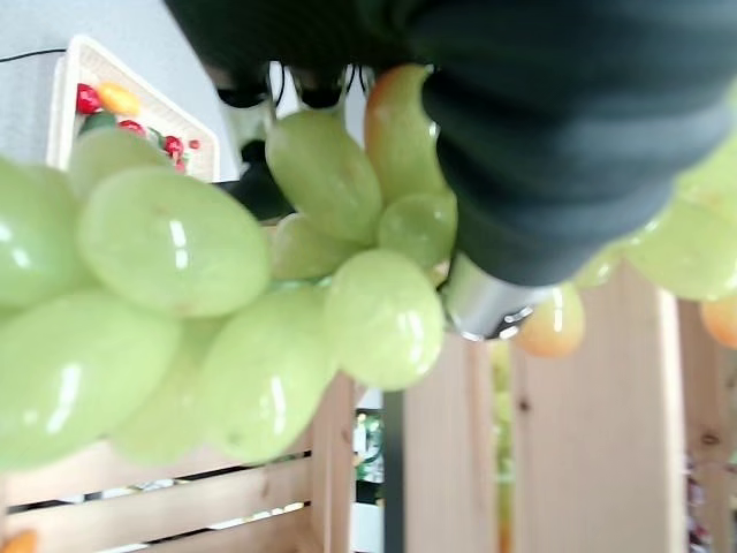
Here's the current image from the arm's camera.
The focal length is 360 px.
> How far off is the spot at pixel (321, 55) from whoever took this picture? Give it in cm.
8.0 centimeters
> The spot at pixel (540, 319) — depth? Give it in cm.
11.0 centimeters
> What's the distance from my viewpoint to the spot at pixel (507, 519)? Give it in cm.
16.9 centimeters
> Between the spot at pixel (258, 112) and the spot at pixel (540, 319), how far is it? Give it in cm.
10.9 centimeters
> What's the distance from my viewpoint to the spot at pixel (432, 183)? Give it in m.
0.100 meters
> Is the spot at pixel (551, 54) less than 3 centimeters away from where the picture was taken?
no
